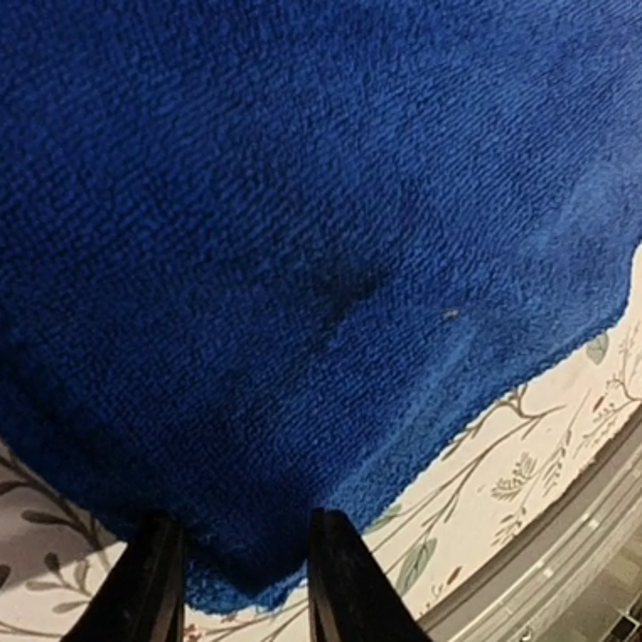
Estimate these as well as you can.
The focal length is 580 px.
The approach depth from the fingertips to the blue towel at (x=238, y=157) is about 11 millimeters.
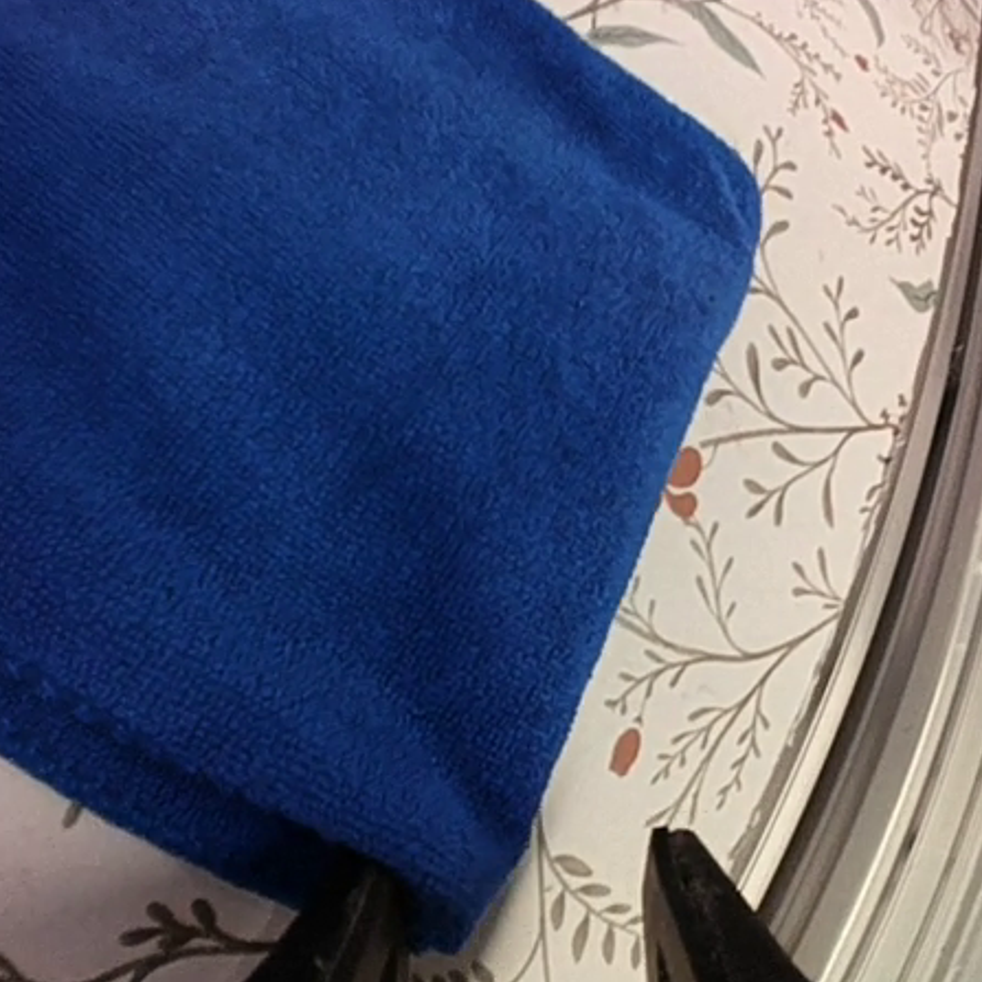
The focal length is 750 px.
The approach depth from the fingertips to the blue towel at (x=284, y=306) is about 33 millimeters.
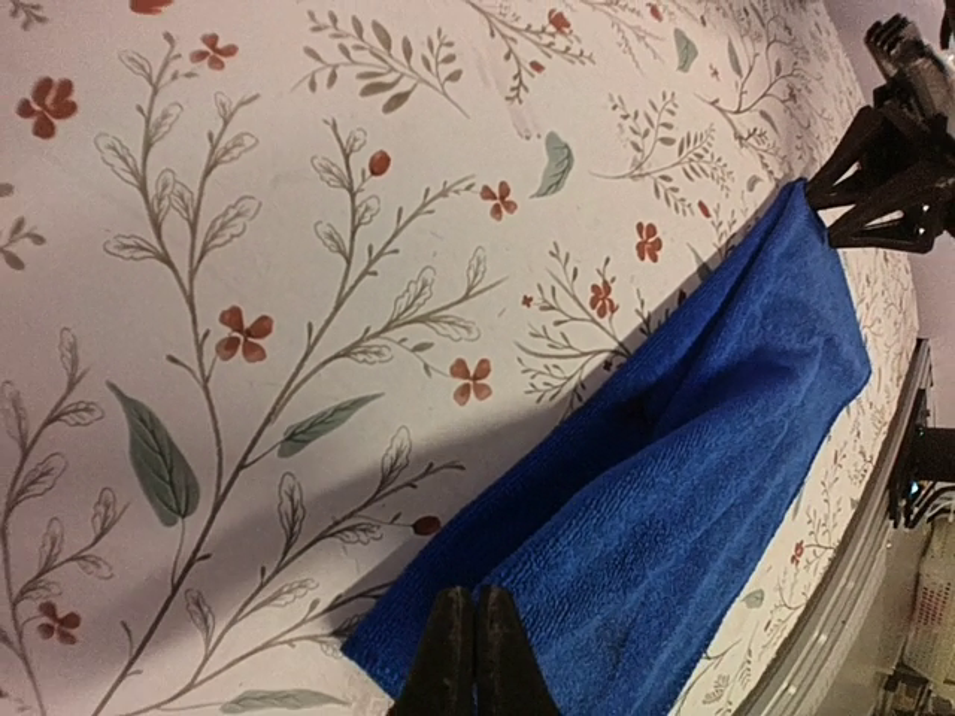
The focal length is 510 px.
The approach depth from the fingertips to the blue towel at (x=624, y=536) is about 44 millimeters.
